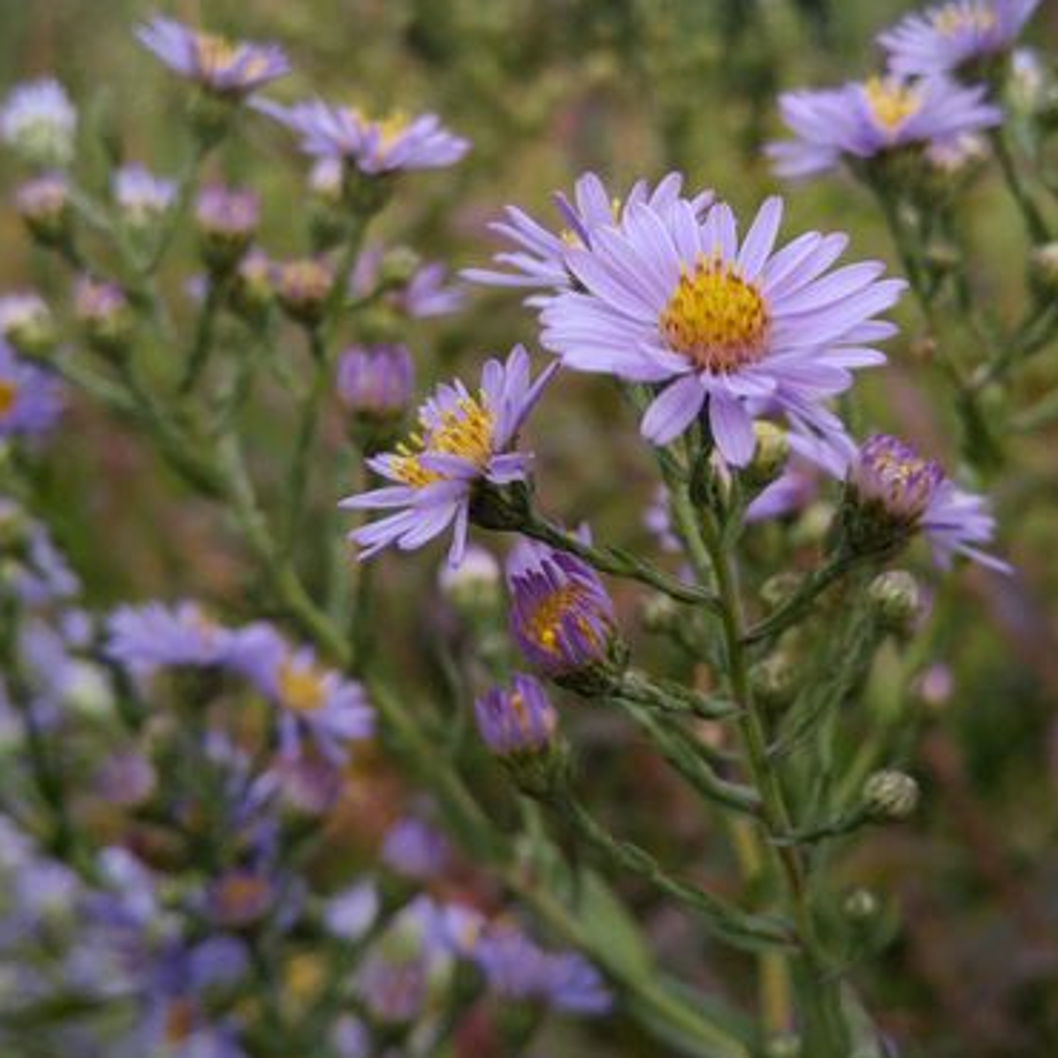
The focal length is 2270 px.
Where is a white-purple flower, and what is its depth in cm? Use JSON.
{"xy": [722, 321], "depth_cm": 17.8}
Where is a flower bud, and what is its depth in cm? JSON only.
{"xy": [227, 224], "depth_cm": 24.3}
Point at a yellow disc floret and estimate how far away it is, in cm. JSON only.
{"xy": [716, 315], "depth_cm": 17.8}
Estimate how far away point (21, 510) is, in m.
0.274
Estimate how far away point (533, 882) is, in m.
0.243
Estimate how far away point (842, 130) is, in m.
0.237
